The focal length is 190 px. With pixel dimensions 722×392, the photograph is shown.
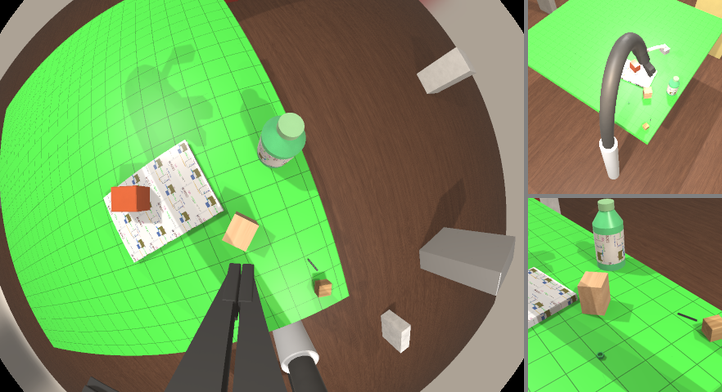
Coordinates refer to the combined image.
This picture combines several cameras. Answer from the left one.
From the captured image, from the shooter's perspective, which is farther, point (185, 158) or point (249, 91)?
point (249, 91)

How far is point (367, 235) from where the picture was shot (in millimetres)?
1080

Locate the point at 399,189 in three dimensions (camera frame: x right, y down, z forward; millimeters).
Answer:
(963, -49, 1111)

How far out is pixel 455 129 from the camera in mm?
1223

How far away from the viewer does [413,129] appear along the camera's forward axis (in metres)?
1.140

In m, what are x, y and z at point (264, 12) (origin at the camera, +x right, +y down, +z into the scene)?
(0.023, -1.475, 1.039)

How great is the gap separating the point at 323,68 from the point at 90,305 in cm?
163.4

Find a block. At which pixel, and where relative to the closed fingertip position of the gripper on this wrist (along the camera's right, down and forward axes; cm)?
(241, 231), offset (-1.5, -0.5, 14.0)

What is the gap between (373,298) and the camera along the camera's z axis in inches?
42.79

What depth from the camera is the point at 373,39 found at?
113.1 centimetres

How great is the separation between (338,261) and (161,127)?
426mm

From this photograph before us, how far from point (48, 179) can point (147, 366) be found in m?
1.621

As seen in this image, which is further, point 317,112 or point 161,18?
point 317,112

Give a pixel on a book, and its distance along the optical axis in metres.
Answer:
(169, 202), 0.301 metres

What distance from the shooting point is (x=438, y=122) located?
3.888 ft

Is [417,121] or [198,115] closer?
[198,115]

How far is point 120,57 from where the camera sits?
300 millimetres

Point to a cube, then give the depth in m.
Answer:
(323, 288), 0.312 m

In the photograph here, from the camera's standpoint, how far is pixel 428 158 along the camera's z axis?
115.3 cm

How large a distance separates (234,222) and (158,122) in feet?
0.795

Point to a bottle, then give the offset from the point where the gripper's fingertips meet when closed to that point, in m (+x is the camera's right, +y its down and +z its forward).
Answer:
(280, 139), offset (0.037, -0.122, 0.089)
